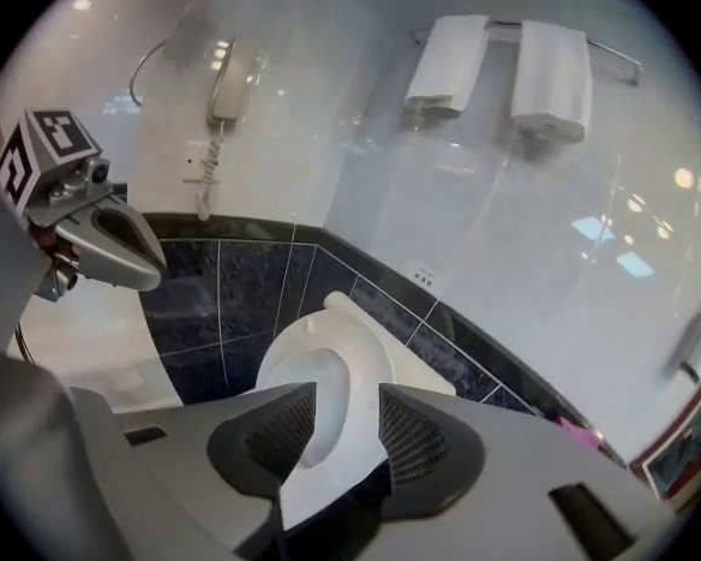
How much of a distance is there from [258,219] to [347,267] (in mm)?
304

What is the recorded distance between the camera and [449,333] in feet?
1.227

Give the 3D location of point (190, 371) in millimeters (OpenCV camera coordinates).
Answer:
(-635, 348, 523)

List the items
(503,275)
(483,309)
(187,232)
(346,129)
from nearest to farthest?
(503,275) → (483,309) → (187,232) → (346,129)

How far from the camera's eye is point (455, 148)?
1.097 feet

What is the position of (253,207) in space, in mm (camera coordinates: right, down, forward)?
(-265, -205, 453)

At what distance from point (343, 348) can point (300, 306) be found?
53.5 cm

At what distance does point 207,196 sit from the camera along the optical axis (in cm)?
32.4

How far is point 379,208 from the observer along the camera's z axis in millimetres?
485

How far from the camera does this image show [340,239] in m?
0.593

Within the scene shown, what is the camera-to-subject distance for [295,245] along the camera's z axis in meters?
0.615

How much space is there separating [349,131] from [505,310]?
2.167 feet

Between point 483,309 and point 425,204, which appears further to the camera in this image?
point 425,204

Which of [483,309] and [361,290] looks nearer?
[483,309]

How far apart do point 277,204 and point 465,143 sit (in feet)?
1.661

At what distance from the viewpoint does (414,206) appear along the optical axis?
1.368 ft

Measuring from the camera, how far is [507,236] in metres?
0.289

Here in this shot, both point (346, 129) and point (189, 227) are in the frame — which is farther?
point (346, 129)

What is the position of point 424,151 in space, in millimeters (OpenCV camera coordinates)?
(180, -319, 384)

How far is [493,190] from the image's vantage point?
296 mm

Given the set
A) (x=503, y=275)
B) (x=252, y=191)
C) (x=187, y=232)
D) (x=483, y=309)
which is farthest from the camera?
(x=252, y=191)

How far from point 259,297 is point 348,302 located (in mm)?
336

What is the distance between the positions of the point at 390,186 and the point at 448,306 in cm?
33.9
